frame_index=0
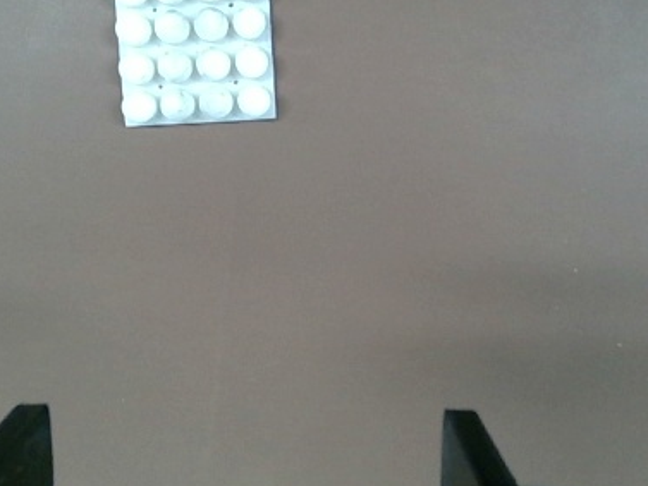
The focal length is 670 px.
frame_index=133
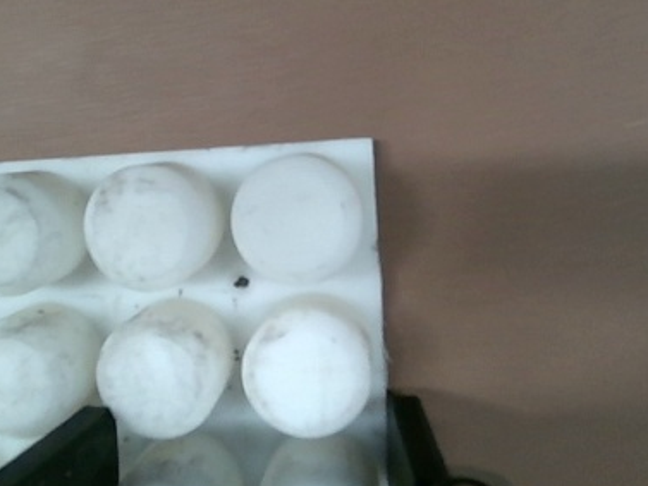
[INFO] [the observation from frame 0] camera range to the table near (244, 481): 61.8cm.
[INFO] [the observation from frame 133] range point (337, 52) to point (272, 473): 9.4cm.
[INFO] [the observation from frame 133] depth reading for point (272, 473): 14.8cm.
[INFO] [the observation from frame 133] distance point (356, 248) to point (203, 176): 3.8cm.
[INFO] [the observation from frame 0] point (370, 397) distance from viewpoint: 60.5cm.
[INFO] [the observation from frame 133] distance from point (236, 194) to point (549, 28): 7.8cm.
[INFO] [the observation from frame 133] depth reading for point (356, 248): 13.5cm.
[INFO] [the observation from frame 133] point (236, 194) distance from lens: 14.5cm.
